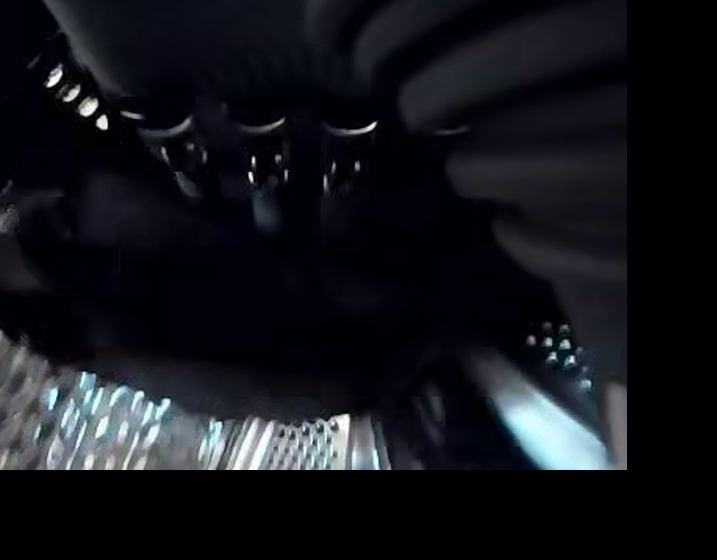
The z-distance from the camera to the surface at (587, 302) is 6 cm.
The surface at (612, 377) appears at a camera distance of 7 cm.
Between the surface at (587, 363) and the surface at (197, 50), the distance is 7 cm.
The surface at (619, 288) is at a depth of 6 cm.
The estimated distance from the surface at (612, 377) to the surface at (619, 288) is 2 cm.
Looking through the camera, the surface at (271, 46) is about 6 cm away.
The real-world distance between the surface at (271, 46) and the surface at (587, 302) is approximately 5 cm.
